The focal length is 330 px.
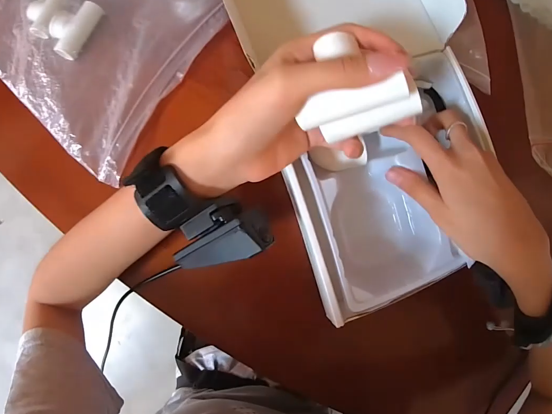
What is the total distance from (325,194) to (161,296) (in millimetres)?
163

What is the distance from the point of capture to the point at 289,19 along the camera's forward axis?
0.216 metres

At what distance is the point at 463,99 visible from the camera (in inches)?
9.24

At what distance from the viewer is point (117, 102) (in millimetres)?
250

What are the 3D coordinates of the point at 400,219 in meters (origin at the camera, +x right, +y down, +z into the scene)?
(0.110, 0.012, 0.269)

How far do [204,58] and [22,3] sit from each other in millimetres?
257

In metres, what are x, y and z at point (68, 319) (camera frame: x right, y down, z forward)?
(-0.165, 0.098, 0.215)

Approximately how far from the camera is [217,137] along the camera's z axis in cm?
16.6

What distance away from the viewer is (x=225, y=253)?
0.692 feet

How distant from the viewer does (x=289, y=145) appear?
19.9cm

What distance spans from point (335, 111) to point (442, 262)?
0.152 metres

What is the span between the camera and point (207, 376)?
38.9 cm

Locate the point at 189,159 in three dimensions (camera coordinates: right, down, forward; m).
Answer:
(-0.048, -0.026, 0.175)

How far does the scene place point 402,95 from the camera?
14.6 centimetres

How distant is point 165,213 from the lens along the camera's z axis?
0.187 meters
